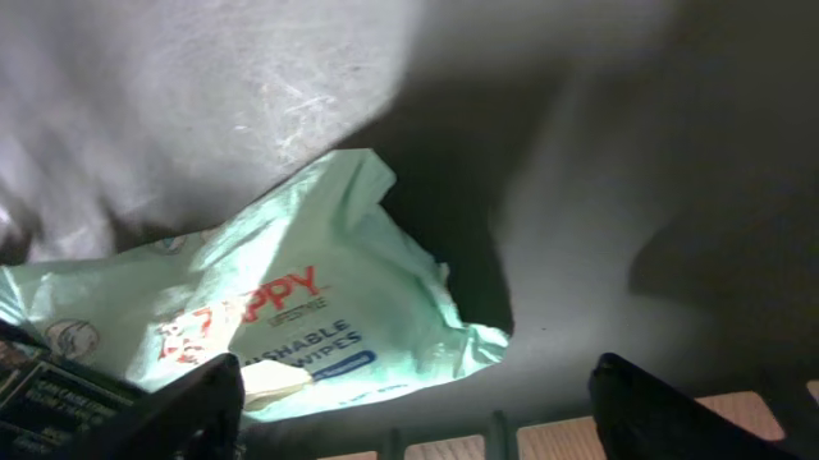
### What distance lies between the bag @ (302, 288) and the tips of the gripper (cm)? Return JSON.
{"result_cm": 3.2}

